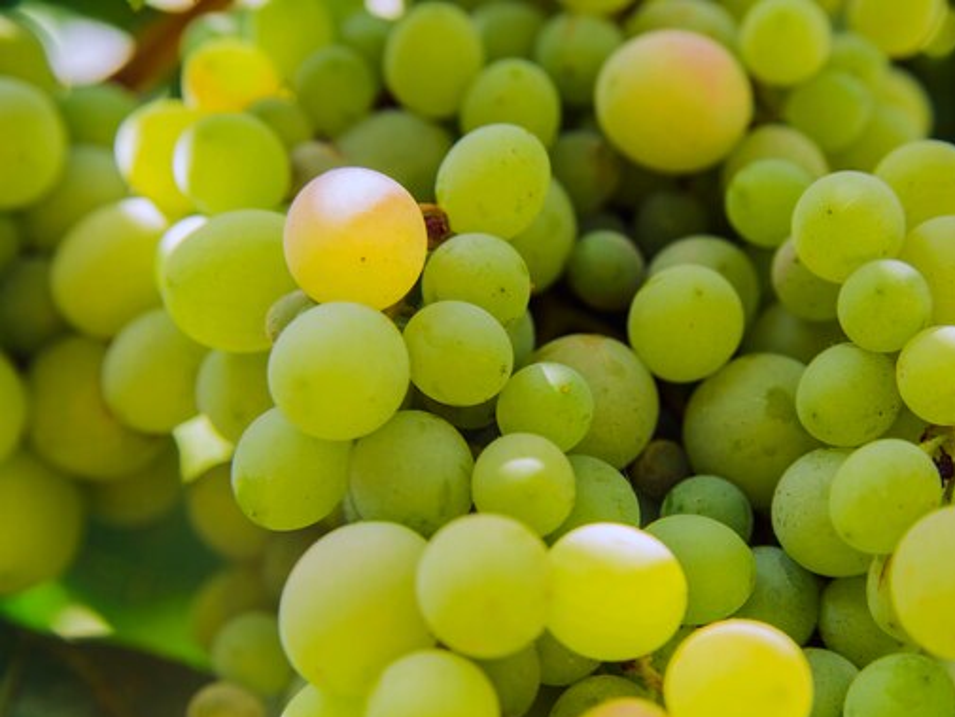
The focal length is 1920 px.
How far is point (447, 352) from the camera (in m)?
0.207
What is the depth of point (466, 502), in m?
0.206
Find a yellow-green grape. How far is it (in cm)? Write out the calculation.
Location: (354, 606)
Endpoints: (318, 687), (390, 523)
Apparent size = sqrt((390 - 318)**2 + (687 - 523)**2) = 179 px
Real size ~ 1.8 cm
Depth = focal length * real size / apparent size = 1920 * 1.8 / 179 = 19.3 cm
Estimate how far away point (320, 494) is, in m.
0.211
